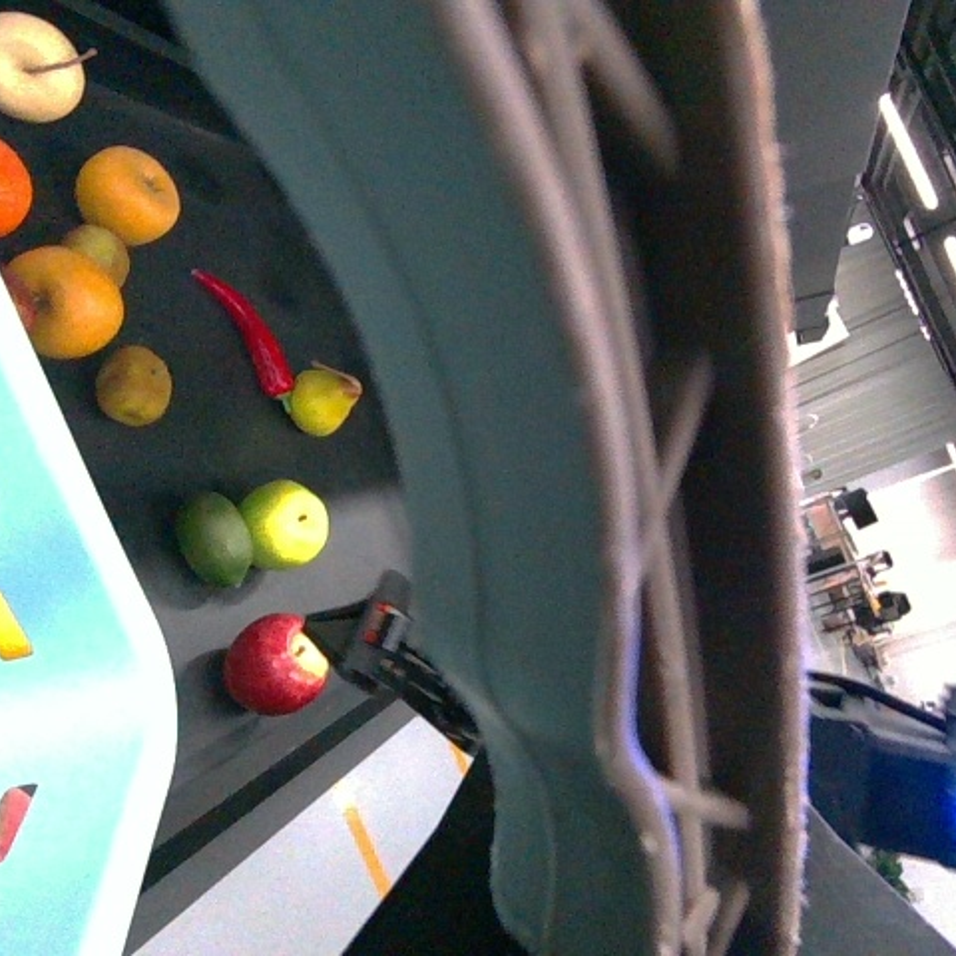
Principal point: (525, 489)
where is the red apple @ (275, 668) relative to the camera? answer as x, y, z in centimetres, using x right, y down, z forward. (-18.7, 13.6, 59.6)
